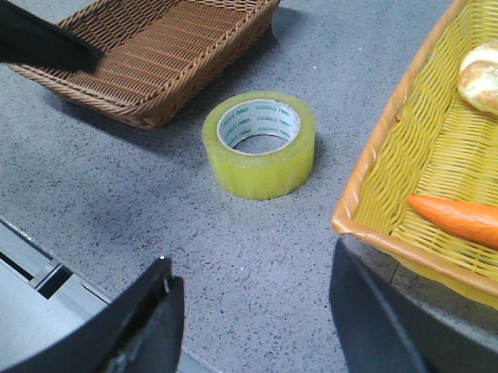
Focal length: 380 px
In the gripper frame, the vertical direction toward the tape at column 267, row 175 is down.
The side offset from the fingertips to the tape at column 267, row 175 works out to 0.014 meters right.
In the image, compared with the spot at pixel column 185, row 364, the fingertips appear higher.
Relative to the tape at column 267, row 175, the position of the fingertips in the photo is lower.
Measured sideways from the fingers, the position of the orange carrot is 0.166 meters right.
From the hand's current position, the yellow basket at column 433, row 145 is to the right.
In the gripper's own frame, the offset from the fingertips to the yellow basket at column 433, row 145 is 0.179 meters right, 0.033 meters down and 0.271 meters forward.
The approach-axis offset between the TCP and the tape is 0.229 meters.
